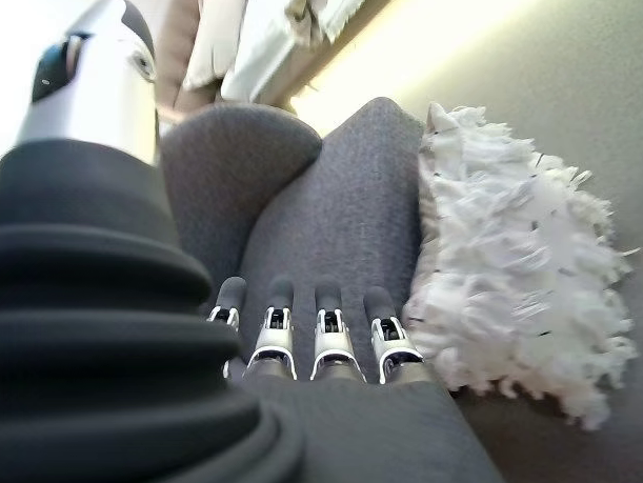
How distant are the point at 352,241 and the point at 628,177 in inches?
18.68

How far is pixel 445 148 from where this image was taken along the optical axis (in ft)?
1.631

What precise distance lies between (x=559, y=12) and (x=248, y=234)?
90.5 cm

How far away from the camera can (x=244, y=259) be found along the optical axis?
90.1 cm

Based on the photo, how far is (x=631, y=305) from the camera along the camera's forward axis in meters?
0.555

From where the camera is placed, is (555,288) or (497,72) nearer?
(555,288)

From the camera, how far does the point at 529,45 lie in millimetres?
798

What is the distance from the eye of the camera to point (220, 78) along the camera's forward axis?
1968 millimetres

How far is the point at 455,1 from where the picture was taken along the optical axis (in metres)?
1.036

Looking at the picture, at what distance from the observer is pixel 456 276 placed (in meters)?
0.429

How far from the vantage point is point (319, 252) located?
0.592 metres

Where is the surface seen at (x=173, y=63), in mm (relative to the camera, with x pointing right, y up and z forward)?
(-943, 1131, 1960)

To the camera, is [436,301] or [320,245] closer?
[436,301]

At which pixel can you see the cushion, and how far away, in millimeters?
(517,290), 414 millimeters

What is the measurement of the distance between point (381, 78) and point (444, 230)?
3.272 ft

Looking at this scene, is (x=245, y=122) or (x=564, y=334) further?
(x=245, y=122)

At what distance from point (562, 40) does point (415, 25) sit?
0.570 m

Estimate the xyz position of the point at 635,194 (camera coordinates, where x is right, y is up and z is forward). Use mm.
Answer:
(505, 80, 584)
